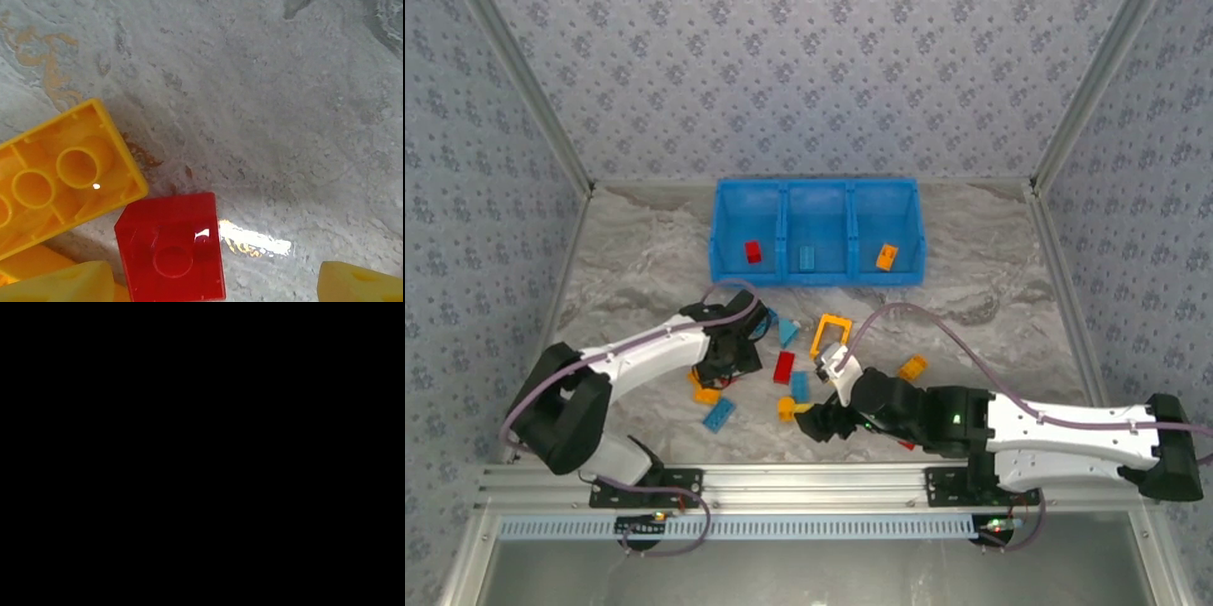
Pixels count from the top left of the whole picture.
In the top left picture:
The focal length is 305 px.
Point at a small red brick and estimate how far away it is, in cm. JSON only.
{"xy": [174, 249], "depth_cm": 9.6}
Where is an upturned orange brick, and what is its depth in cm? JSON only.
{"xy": [40, 182], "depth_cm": 9.4}
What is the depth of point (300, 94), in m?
0.10
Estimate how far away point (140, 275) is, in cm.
9.7
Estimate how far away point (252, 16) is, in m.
0.10
